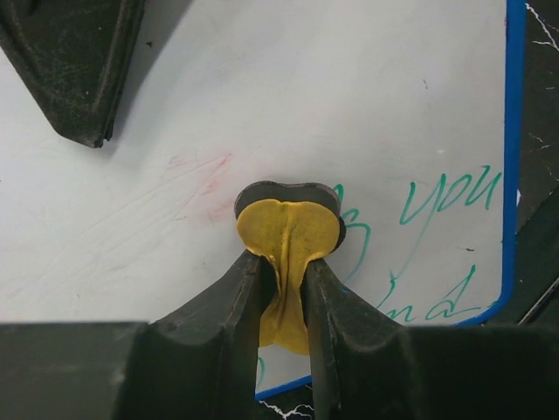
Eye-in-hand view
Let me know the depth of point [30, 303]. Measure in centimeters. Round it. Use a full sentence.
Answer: In camera coordinates, point [30, 303] has a depth of 15 centimeters.
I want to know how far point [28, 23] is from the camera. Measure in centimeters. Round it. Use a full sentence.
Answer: Point [28, 23] sits 10 centimeters from the camera.
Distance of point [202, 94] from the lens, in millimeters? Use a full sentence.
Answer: The depth of point [202, 94] is 119 millimeters.
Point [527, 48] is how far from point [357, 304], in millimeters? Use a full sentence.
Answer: Measured point to point, point [357, 304] and point [527, 48] are 246 millimeters apart.
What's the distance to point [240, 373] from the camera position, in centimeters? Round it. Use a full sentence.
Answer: The distance between the lens and point [240, 373] is 8 centimeters.
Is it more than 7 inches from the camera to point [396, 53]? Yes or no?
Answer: No
